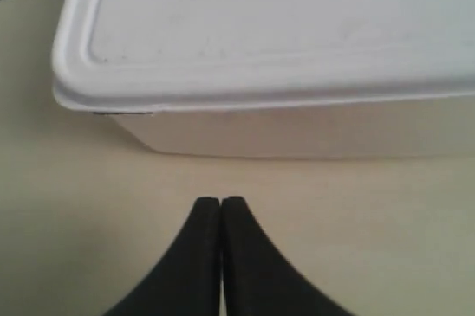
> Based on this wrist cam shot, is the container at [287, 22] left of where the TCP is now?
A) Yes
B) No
B
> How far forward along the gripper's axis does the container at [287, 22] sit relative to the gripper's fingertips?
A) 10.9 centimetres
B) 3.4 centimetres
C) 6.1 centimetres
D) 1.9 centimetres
B
